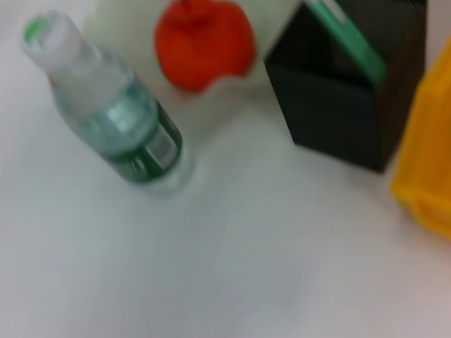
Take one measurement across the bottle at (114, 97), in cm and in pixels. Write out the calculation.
True size: about 5.6 cm
Edge pixels: (73, 130), (138, 78)
Size in the image = sqrt((138 - 73)^2 + (130 - 78)^2) = 83 px
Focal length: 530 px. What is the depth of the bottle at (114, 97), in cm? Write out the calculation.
Depth = focal length * true size / size in the image = 530 * 5.6 / 83 = 35.8 cm
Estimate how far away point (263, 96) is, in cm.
45.2
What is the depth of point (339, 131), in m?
0.36
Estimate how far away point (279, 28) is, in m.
0.47
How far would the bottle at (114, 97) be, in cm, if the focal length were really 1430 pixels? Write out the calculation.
Depth = focal length * true size / size in the image = 1430 * 5.6 / 83 = 96.5 cm
